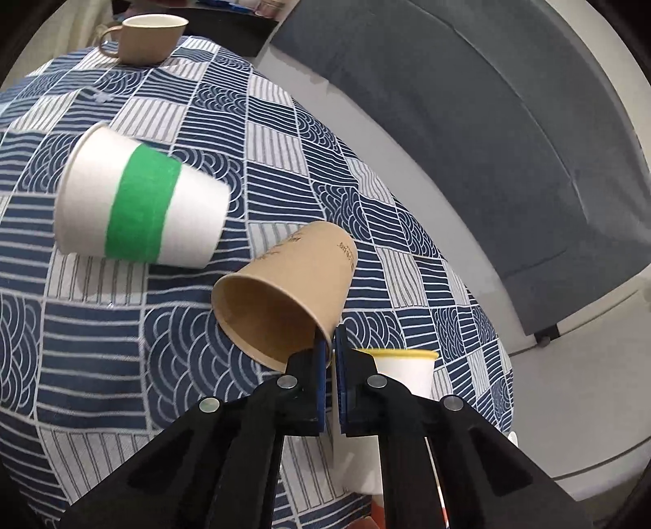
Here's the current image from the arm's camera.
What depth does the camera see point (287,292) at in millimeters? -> 108 mm
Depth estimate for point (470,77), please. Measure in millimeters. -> 327 mm
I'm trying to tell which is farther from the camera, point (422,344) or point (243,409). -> point (422,344)
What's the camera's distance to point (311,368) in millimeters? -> 91 mm
